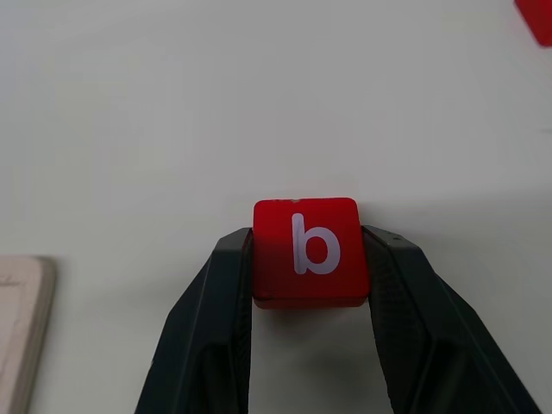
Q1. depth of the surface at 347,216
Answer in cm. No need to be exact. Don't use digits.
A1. Ten centimetres

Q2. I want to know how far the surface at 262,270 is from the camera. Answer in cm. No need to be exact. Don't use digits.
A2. Nine centimetres

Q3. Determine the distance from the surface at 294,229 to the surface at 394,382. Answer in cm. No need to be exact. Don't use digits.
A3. Four centimetres

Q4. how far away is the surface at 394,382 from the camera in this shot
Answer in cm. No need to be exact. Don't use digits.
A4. Seven centimetres

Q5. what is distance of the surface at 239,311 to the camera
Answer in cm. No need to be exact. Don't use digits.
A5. Six centimetres

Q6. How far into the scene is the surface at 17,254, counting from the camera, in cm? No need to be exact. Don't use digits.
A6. Eleven centimetres

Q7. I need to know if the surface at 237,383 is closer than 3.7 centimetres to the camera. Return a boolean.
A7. False

